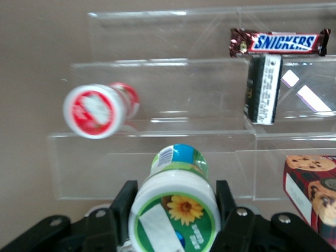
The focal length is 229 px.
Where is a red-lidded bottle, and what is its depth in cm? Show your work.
Location: (98, 110)
Edge pixels: (99, 84), (103, 138)
Size in the image = sqrt((103 - 99)^2 + (138 - 84)^2) = 54 px
Physical size: about 5.4 cm
Depth = focal length * physical size / size in the image = 229 * 5.4 / 54 = 22.9 cm
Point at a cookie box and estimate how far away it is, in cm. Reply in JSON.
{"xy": [334, 195], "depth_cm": 17.3}
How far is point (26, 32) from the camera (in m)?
0.384
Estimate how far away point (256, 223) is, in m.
0.103
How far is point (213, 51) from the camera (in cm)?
37.9
